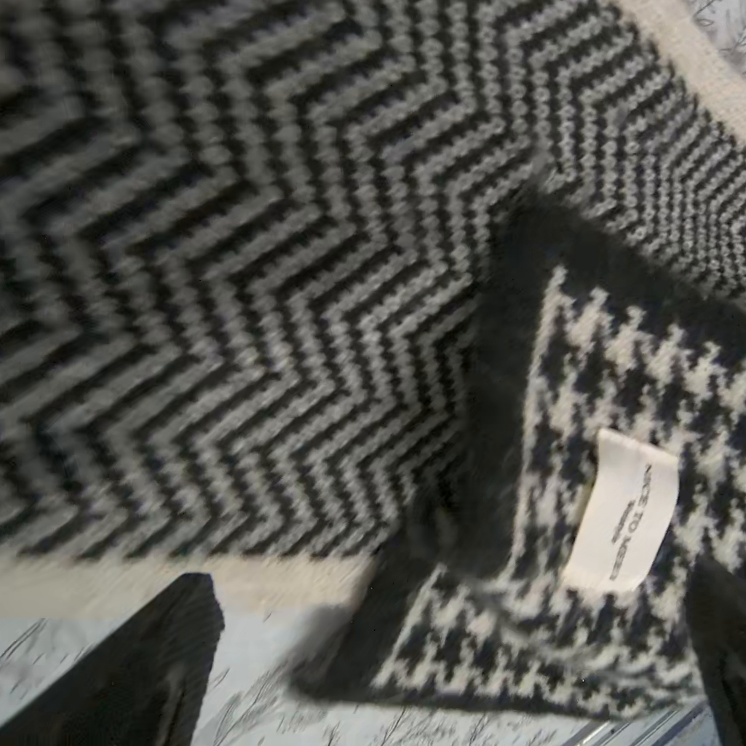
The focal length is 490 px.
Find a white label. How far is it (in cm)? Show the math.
Location: (620, 516)
Endpoints: (606, 592), (643, 442)
Span in the image = √((643 − 606)² + (592 − 442)²) = 154 px
Actual span ≈ 5.1 cm
Depth = focal length × actual span ÷ span in the image = 490 × 5.1 ÷ 154 = 16.2 cm
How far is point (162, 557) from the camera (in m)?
0.13
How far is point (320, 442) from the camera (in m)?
0.14
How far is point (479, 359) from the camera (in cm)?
14.9
